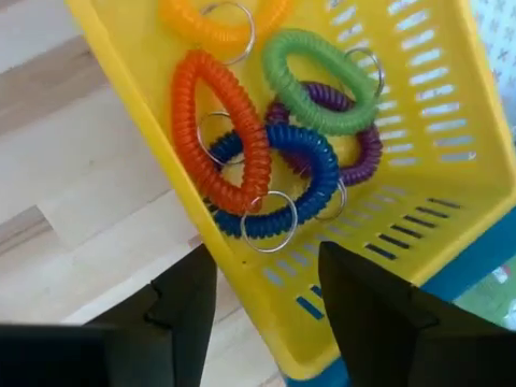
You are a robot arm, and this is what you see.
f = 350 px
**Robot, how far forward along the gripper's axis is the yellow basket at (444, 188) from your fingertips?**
Around 0.048 meters

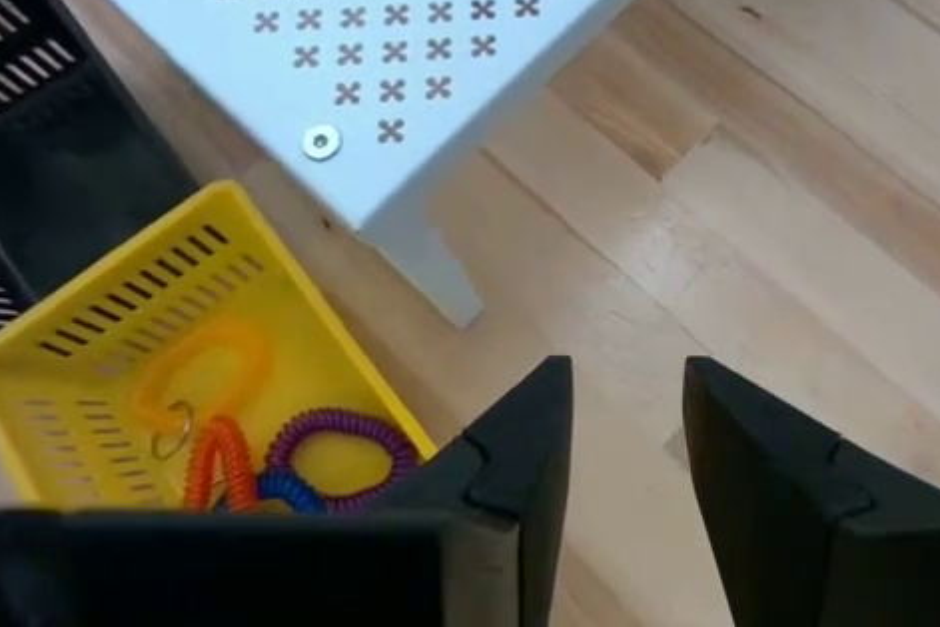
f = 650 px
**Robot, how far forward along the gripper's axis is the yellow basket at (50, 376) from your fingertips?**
Around 0.122 meters

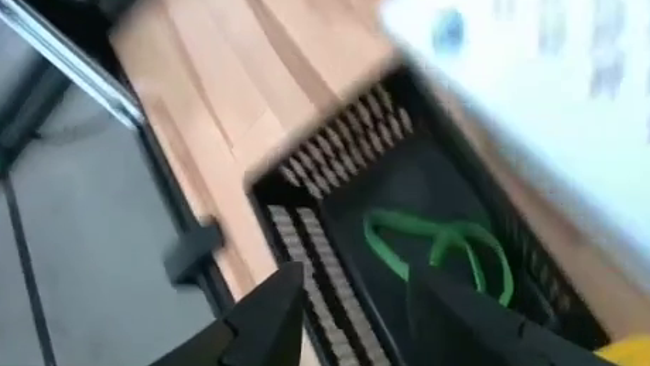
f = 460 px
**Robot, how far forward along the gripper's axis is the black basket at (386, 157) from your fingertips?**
Around 0.172 meters

